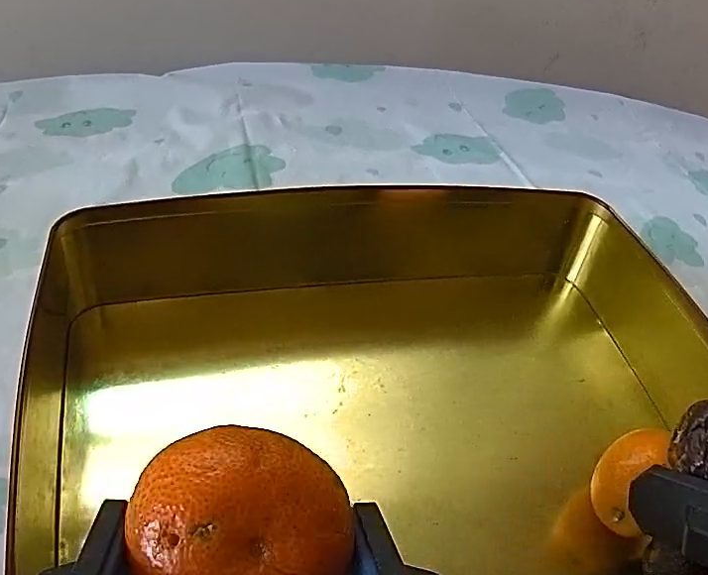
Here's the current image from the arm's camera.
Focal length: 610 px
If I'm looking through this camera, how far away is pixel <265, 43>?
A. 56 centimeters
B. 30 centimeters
A. 56 centimeters
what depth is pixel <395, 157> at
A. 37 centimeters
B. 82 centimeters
A. 37 centimeters
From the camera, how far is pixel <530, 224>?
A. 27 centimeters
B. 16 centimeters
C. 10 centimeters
A. 27 centimeters
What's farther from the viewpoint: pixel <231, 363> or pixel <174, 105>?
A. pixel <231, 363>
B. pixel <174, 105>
B. pixel <174, 105>
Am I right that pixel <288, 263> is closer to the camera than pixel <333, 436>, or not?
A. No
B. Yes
A. No
